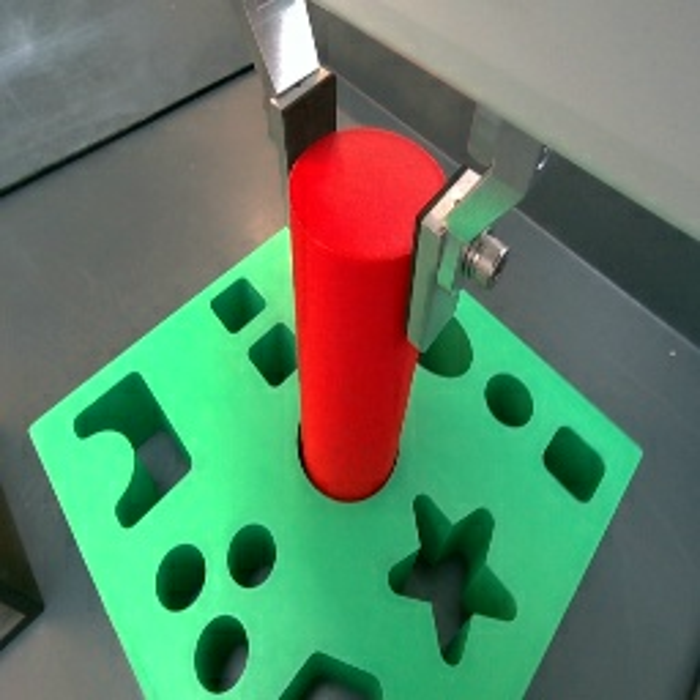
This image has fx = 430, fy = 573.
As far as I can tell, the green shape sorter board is 19.2 cm from the camera.
